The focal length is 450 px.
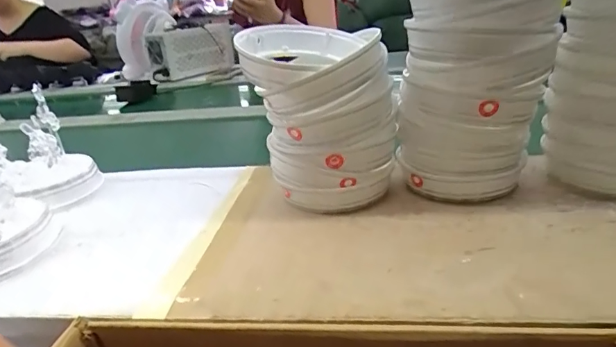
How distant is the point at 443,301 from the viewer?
1.220ft

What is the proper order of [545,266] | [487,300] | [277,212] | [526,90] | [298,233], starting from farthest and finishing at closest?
[277,212] → [298,233] → [526,90] → [545,266] → [487,300]

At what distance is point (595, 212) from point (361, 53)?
11.79 inches

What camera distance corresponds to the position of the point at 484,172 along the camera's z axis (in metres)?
0.51

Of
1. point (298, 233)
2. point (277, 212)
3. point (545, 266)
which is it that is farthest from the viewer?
point (277, 212)

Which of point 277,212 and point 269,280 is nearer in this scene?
point 269,280

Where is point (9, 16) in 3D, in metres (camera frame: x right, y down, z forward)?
(-1.314, -0.691, 1.979)

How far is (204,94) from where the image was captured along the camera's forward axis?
1.44 metres

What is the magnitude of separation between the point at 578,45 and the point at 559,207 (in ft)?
0.56

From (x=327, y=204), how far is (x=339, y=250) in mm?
81

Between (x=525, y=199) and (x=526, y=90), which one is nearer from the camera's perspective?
(x=526, y=90)

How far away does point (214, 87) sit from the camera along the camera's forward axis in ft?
4.70

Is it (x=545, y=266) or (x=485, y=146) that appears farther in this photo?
(x=485, y=146)

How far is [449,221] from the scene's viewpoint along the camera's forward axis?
497mm

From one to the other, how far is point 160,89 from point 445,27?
3.894 ft

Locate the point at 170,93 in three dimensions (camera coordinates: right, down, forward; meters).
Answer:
(-0.447, -0.260, 1.459)

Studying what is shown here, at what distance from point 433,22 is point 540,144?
24.1cm

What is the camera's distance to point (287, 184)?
54.6cm

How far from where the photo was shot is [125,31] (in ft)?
5.29

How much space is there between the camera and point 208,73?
4.759ft

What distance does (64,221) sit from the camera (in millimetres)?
583

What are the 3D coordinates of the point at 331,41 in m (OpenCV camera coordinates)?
(0.031, -0.177, 0.604)

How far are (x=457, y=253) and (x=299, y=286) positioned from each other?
6.11 inches
